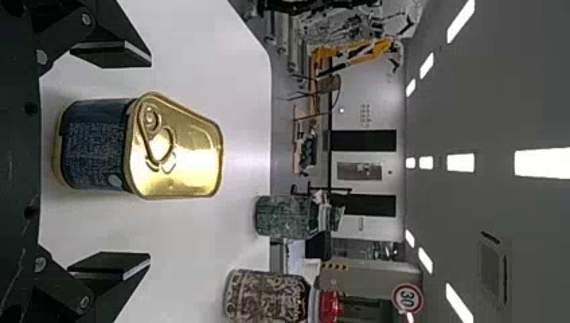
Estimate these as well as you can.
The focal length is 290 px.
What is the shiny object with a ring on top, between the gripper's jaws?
It is a tin of food with a pull tab.
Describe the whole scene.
The picture is turned on its side and shows a white tabletop with a few food containers on it, next to a dark gripper. Behind the table is a large indoor room with a yellow robot arm, bright ceiling lights and a round sign with a red border.
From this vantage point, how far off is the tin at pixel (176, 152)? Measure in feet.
It's about 0.6 feet away.
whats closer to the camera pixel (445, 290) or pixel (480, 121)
Pixel (480, 121) is nearer the lens.
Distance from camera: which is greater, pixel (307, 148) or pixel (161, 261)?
Pixel (307, 148), I'd say.
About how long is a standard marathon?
About 42 kilometres
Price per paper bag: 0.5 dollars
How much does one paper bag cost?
0.5 dollars
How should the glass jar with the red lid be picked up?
Gently but firmly, around its body
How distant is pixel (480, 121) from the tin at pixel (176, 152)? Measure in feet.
Close to 15.7 feet.
